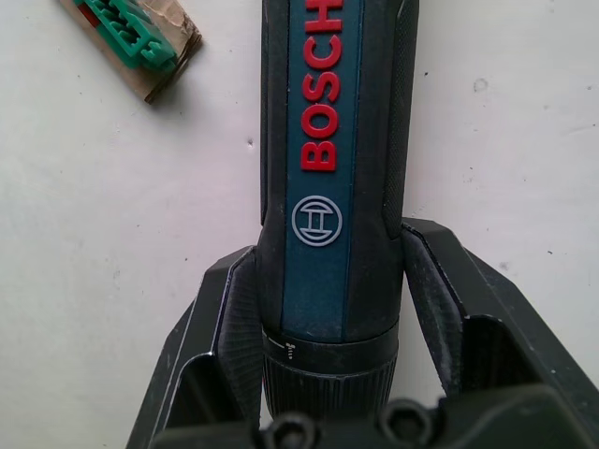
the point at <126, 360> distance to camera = 6 inches
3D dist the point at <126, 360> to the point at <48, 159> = 3 inches
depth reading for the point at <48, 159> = 5 inches
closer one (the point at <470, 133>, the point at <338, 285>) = The point at <338, 285>
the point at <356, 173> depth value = 3 inches
